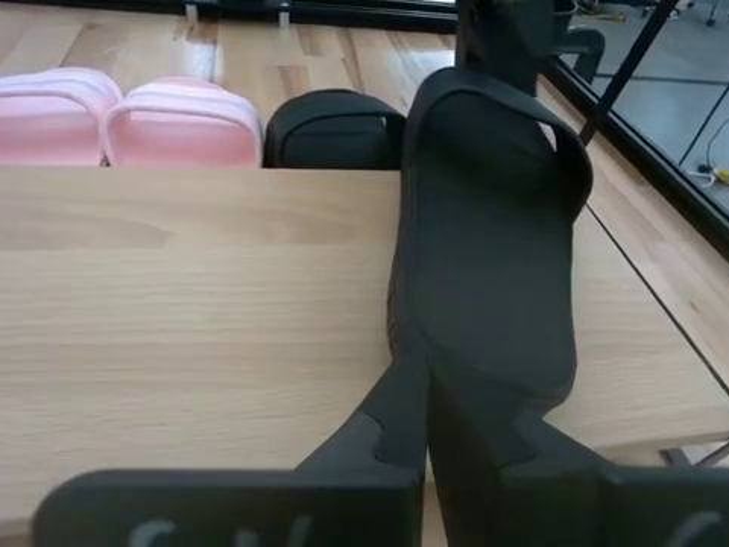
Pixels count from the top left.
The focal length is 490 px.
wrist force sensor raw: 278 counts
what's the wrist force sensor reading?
278 counts
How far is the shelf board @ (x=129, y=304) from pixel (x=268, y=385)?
They're about 7.5 centimeters apart.
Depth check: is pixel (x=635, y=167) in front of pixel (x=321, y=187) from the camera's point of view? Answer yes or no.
no
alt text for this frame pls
A black gripper at the near end of a black slide sandal over a light wood board, with pink and black sandals behind.
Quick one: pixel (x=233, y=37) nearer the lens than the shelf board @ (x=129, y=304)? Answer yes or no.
no
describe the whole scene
A dark gripper reaches in from the bottom edge, with its fingers at one end of a black slide sandal. A pair of pink sandals and another black one sit in a row past the far edge of a pale wooden board. Dark-framed glass and a grey floor show at the upper right.
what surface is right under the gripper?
light wood board or tabletop
